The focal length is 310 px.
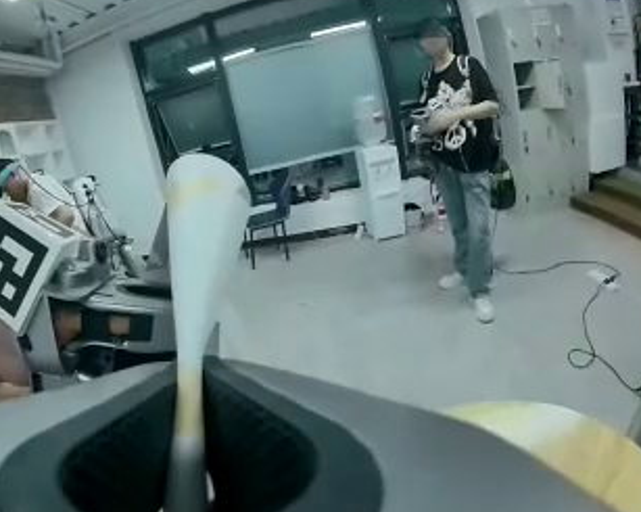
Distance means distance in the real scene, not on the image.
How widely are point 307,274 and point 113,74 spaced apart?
291.3cm

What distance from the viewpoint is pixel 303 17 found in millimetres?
2858

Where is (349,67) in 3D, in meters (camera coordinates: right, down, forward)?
(0.422, -1.940, 3.124)

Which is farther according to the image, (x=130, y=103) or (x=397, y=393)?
(x=130, y=103)

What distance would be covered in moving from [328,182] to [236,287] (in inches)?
63.50

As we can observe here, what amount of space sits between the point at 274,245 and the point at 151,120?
78.73 inches

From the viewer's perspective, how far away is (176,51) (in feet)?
9.11

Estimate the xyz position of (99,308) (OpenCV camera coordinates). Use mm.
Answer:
(-142, 41, 175)

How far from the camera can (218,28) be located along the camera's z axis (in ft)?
9.05

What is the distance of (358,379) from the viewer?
172.3cm

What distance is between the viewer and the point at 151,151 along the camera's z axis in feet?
9.62

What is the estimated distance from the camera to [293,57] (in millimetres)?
3005

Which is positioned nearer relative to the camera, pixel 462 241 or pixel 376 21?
pixel 462 241

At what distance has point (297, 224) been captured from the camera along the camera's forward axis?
3.39 m

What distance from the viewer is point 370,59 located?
3.11 m

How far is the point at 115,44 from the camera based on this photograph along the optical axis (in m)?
2.37

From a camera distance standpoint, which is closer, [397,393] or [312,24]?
[397,393]

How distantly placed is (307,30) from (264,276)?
258.5 centimetres

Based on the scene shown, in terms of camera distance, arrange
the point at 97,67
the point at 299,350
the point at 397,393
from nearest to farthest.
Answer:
the point at 397,393
the point at 299,350
the point at 97,67

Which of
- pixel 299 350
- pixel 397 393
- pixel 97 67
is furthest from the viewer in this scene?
pixel 97 67

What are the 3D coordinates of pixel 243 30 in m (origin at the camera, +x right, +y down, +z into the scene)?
(-0.660, -2.402, 2.814)

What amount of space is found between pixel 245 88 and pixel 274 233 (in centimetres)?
160.5

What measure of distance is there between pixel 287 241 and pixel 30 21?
3546 mm
